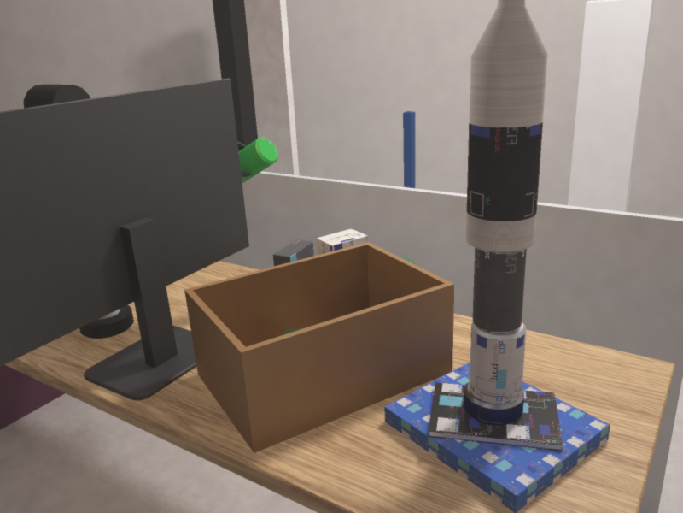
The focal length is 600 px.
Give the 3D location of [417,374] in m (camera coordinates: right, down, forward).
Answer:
(0.130, 0.201, 1.015)

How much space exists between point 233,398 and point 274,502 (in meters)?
0.855

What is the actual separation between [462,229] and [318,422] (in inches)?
29.38

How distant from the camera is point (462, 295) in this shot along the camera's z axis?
157.3cm

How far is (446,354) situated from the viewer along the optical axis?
103.6cm

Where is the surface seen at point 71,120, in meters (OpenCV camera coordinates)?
(-0.413, -0.208, 0.914)

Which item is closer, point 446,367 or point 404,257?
point 446,367

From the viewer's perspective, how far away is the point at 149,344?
108.6 centimetres

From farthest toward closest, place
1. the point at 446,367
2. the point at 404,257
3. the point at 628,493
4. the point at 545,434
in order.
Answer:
the point at 404,257
the point at 446,367
the point at 545,434
the point at 628,493

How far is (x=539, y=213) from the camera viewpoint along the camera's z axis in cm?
138.7

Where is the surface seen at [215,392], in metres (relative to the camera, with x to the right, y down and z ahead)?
(-0.211, 0.227, 1.004)

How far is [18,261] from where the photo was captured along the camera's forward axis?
879 millimetres

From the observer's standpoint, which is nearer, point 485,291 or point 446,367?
point 485,291

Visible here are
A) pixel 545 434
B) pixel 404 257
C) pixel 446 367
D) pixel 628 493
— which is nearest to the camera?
pixel 628 493

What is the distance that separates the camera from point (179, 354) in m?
1.144

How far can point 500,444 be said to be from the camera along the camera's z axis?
831mm

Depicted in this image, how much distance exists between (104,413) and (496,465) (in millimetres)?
1650

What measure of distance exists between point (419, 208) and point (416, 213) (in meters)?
0.018

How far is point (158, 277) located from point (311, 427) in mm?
391

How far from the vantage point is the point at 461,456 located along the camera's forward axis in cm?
81.1

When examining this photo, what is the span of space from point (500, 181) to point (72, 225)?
0.657 meters

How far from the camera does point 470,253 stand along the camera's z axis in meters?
1.519
